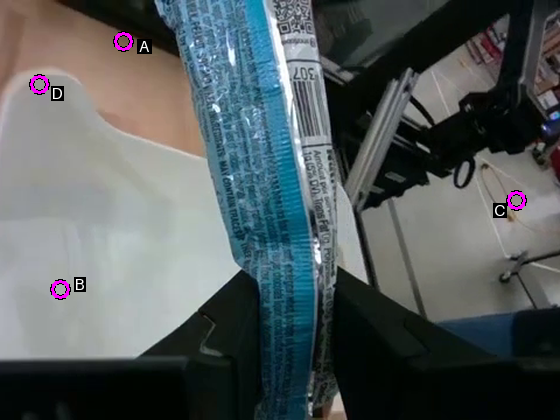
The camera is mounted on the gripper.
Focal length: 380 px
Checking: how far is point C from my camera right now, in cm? It's roughly 399.0 centimetres from the lens.
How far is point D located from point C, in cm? Looks like 459.4 centimetres.
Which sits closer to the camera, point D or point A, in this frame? Looks like point D.
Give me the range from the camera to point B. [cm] It's roughly 18.2 centimetres from the lens.
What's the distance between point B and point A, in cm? I'd say 19.6 centimetres.
